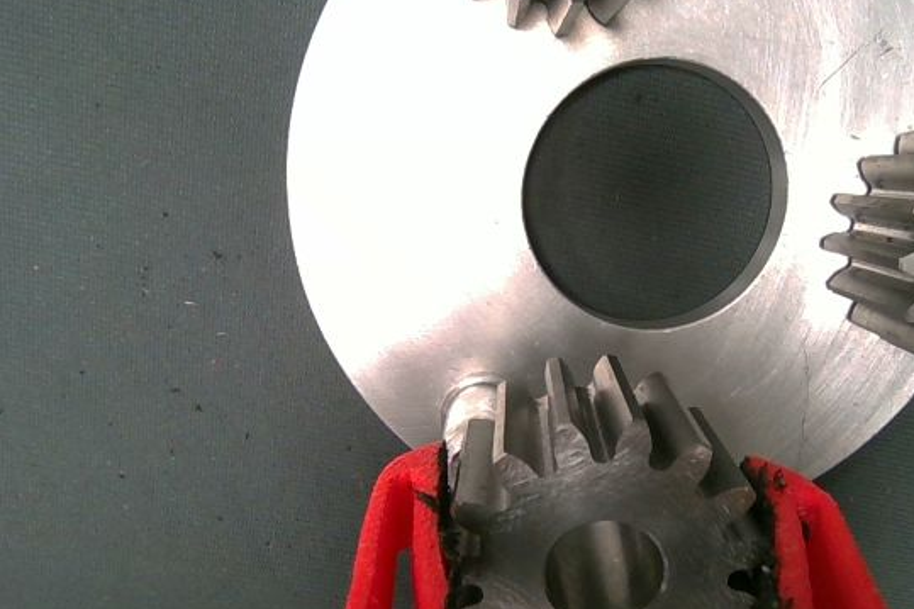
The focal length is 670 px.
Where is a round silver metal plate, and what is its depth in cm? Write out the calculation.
Location: (831, 7)
Endpoints: (289, 185), (862, 185)
Apparent span = 862 - 289 = 573 px
Actual span ~ 11.1 cm
Depth = focal length * actual span / apparent span = 670 * 11.1 / 573 = 13.0 cm
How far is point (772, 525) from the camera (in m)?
0.08
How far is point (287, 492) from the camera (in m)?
0.14
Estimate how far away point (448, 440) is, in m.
0.10
